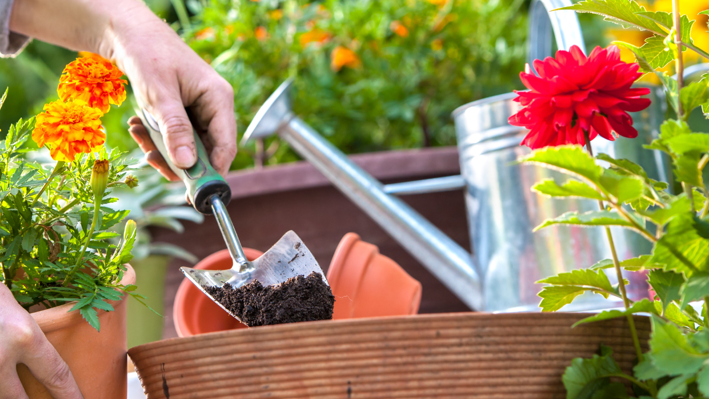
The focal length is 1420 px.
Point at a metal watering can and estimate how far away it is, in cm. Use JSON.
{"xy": [485, 191], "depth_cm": 130.2}
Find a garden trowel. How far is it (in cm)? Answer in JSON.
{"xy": [215, 204], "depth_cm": 109.2}
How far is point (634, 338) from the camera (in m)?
0.88
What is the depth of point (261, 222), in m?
1.43
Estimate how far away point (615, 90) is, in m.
0.91
